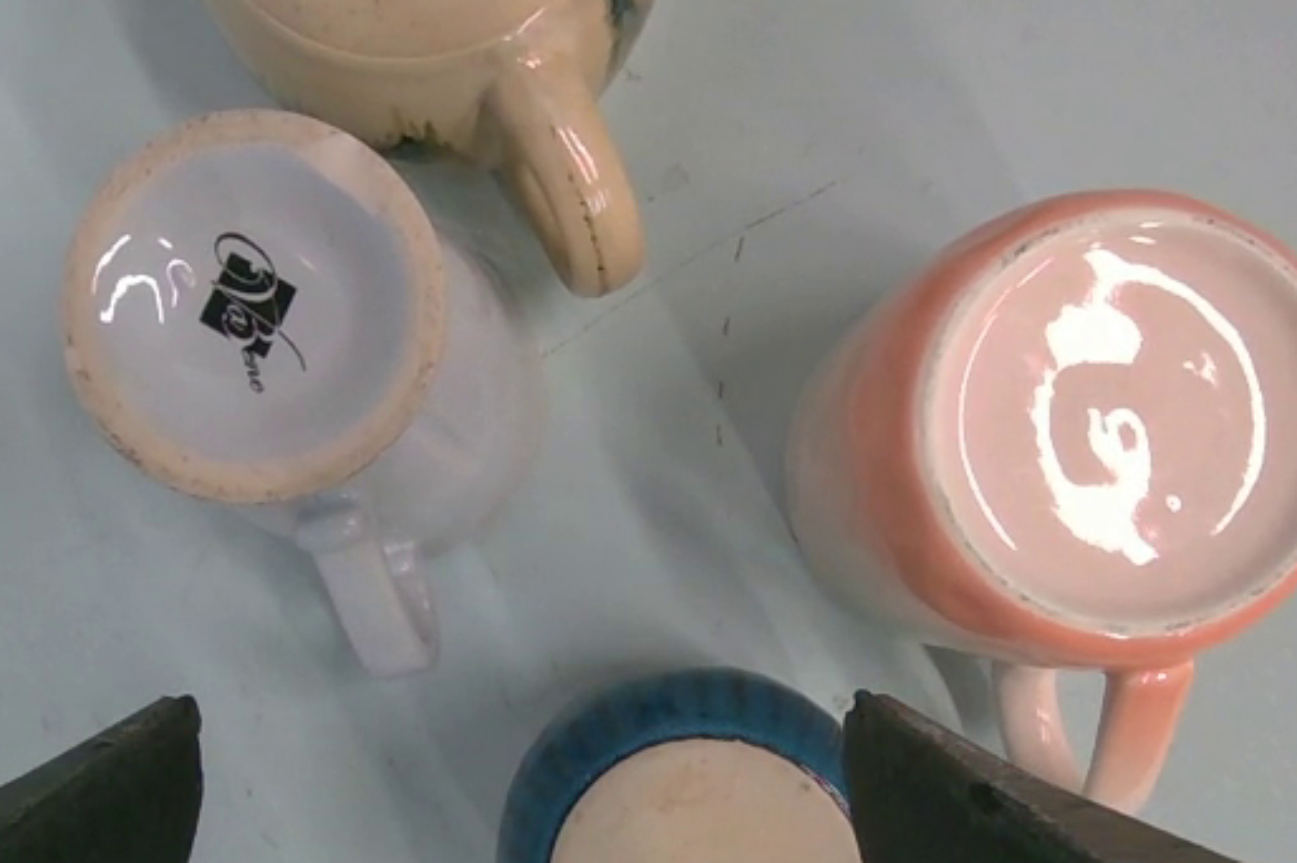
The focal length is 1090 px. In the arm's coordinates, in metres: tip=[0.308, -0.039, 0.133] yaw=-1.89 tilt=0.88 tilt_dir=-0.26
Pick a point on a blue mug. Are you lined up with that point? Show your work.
Blue mug: pixel (680, 854)
Where the gripper would land if lowered straight down: (568, 662)
Error right in the image: about 0.025 m
Error up in the image: about -0.033 m
Image right, in the arm's axes = (cos(yaw), sin(yaw)) = (cos(-1.89), sin(-1.89)) = (-0.314, -0.949)
Image up, in the arm's axes = (-sin(yaw), cos(yaw)) = (0.949, -0.314)
Move = error right * image right + error up * image up = 0.025 * (-0.314, -0.949) + (-0.033) * (0.949, -0.314) = (-0.039, -0.013) m
New position = tip + move = (0.308, -0.039) + (-0.039, -0.013) = (0.269, -0.052) m
Length of the move = sqrt((-0.039)^2 + (-0.013)^2) = 0.041 m
Lined up (within 0.02 m)? 0.041 >= 0.02, so no
